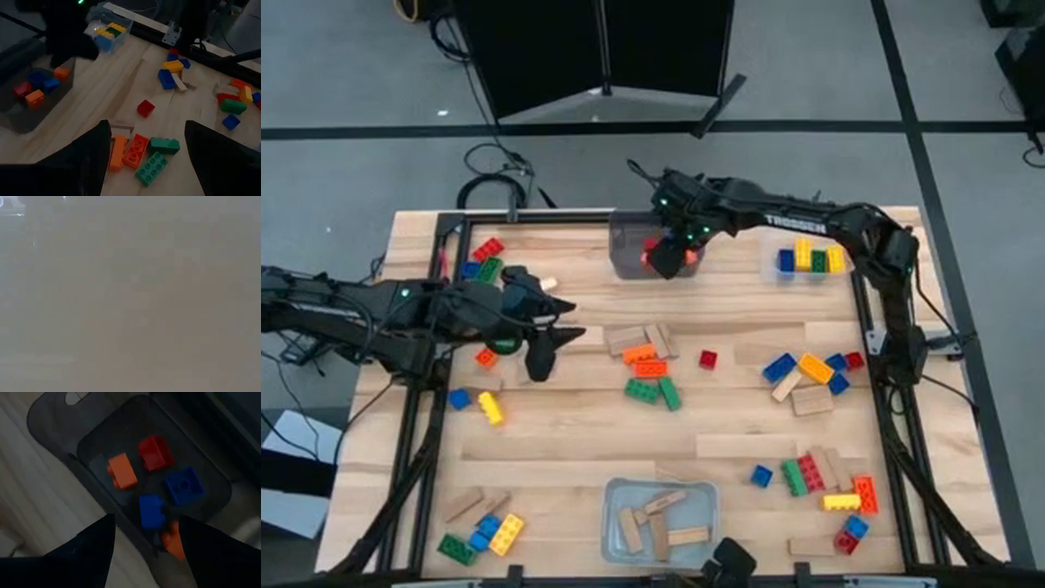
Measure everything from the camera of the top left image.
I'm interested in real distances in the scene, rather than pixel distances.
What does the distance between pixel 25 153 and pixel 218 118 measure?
47.3 cm

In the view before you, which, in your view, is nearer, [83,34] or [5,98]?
[83,34]

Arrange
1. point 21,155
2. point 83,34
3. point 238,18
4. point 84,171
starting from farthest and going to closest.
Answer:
point 238,18, point 21,155, point 83,34, point 84,171

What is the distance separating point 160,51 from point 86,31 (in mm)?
276

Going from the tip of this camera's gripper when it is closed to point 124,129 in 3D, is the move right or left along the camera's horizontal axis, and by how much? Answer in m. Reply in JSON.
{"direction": "left", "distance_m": 0.026}

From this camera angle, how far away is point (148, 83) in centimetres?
52.4

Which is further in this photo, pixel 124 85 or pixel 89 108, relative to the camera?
pixel 124 85

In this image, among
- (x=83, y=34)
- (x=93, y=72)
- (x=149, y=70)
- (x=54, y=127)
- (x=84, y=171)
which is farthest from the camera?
(x=149, y=70)

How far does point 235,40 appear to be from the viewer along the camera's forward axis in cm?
279.6

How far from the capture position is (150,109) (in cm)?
42.8

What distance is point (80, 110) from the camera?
416 mm

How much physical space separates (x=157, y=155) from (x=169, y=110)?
0.148 m

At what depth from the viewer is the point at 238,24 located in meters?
3.272

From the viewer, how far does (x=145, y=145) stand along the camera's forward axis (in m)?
0.368

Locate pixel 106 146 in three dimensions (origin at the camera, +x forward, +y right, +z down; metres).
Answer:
(0.094, -0.012, 0.026)

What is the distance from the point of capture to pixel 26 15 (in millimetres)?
2138

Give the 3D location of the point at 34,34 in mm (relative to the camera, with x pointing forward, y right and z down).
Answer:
(1926, -1049, -689)

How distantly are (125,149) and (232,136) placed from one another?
0.295 m

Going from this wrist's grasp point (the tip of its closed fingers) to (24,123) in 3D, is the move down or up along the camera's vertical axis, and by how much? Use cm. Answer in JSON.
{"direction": "down", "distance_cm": 2.7}

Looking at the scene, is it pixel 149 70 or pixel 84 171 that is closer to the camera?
pixel 84 171

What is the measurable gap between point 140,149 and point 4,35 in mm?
2101

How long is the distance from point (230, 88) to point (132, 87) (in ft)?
1.055

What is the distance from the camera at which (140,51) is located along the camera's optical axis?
2.049 ft

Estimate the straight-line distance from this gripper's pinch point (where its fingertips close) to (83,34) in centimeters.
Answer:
20.9

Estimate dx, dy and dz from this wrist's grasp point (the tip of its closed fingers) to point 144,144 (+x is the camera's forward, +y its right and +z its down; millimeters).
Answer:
(262, 18, 78)

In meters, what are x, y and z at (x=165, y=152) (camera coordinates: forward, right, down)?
(0.376, 0.074, 0.117)

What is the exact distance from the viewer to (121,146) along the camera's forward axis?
34.3 cm
